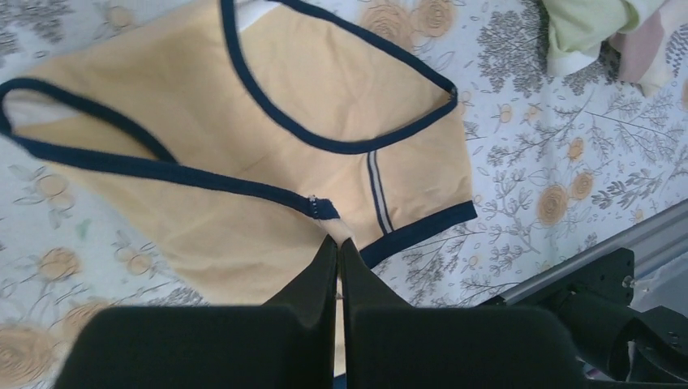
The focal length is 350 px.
What is the distance between the camera and the spot at pixel (x=638, y=354)? Measure in inches. Roughly is fine. Answer in JSON.
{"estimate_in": 10}

What is the distance between the camera and the spot at pixel (x=474, y=284)? Measure in inches. Roughly is fine. Answer in JSON.
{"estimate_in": 12}

What is the distance between the camera and the spot at pixel (x=434, y=223)? Measure in inches. Roughly is fine. Answer in JSON.
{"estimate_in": 11}

What is the distance between the camera and the spot at pixel (x=428, y=282)? Measure in inches. Roughly is fine. Answer in JSON.
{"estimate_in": 11}

What is the distance between the camera and the spot at pixel (x=143, y=245)? Measure in inches. Roughly is fine. Answer in JSON.
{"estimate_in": 8}

What is the distance between the camera and the spot at pixel (x=574, y=158)? Measure in inches. Roughly is fine. Answer in JSON.
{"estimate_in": 13}

Find the distance between the spot at pixel (x=286, y=74) and the camera. Measure in inches. Roughly is fine. Answer in JSON.
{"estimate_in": 8}

distance from the spot at pixel (x=474, y=284) to the spot at pixel (x=434, y=223)? Measure in inches. Roughly is fine. Answer in JSON.
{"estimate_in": 3}

